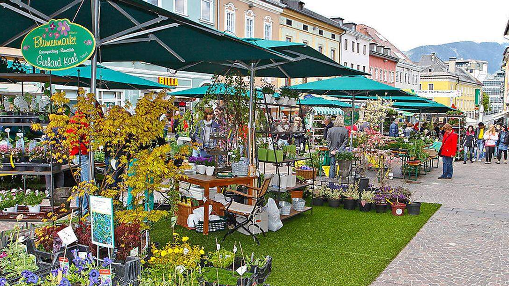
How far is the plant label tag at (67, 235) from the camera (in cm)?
379.9
